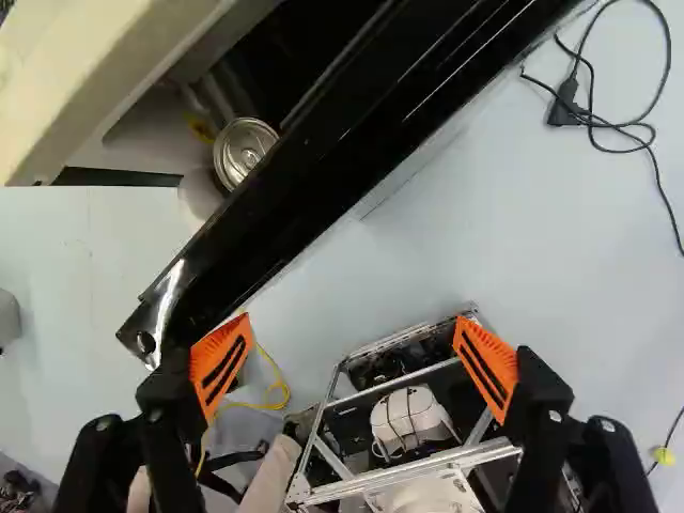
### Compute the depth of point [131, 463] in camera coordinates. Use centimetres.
It's about 10.7 centimetres away.

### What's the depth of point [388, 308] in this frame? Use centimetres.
96.3 centimetres.

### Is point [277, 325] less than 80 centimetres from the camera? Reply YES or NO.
NO

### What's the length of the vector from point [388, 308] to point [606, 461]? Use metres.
Around 0.880 metres.

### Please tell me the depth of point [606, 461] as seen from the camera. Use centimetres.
Somewhere near 8.7 centimetres.

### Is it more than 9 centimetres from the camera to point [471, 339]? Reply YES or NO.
YES

